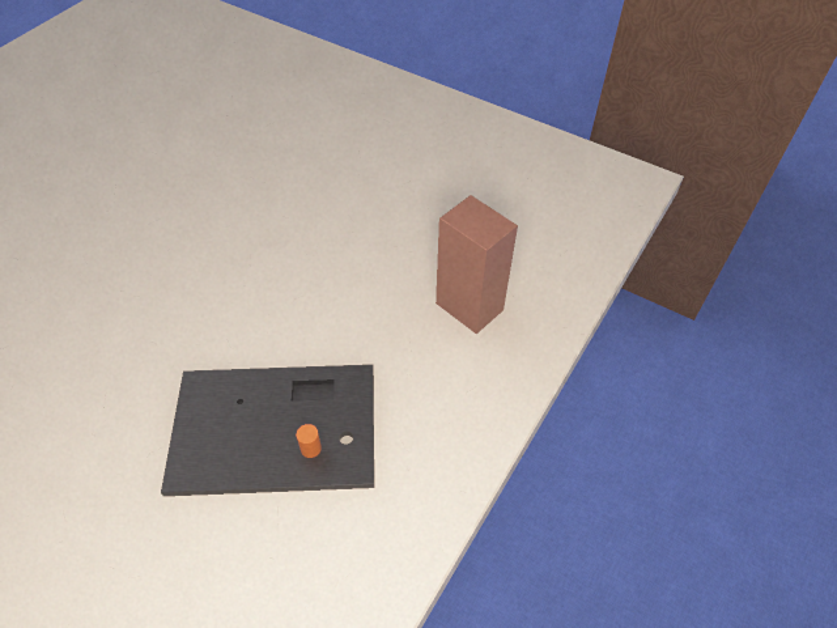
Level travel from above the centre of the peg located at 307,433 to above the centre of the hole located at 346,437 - 0.03 m
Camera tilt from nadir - 37°
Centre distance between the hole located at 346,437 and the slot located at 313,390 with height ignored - 0.06 m
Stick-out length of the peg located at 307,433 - 0.03 m
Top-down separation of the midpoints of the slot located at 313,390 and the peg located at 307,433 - 0.06 m
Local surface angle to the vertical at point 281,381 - 90°
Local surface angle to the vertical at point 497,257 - 0°
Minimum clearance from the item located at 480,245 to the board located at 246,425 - 0.10 m
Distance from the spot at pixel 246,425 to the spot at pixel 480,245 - 0.26 m
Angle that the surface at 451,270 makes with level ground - 90°
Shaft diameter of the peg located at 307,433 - 0.02 m
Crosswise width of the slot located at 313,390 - 0.02 m
